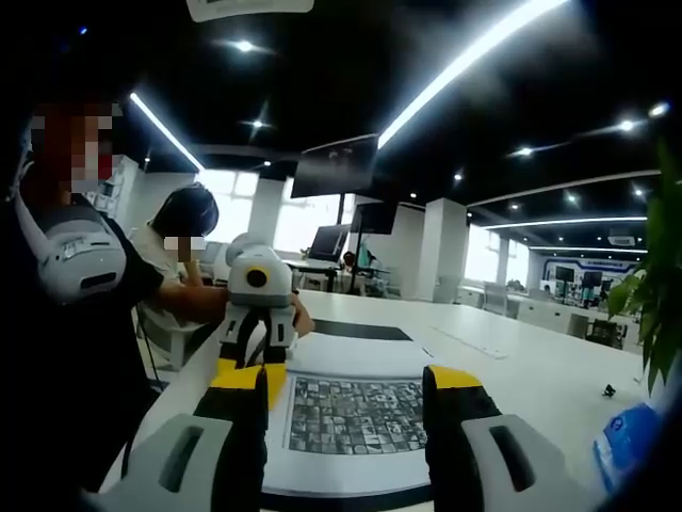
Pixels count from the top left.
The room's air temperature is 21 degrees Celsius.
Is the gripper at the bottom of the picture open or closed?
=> It is open.
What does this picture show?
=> A gripper with yellow-tipped jaws is held over a sheet printed with a grid of small dark pictures, while a person in black on the left holds another white and yellow gripper device in a bright office.
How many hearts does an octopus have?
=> An octopus has three hearts.
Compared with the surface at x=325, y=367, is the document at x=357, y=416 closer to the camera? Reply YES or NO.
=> YES
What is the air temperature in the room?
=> The air temperature in the room is 21 degrees Celsius.
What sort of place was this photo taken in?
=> It was taken in a large open office with white desks and a dark ceiling.
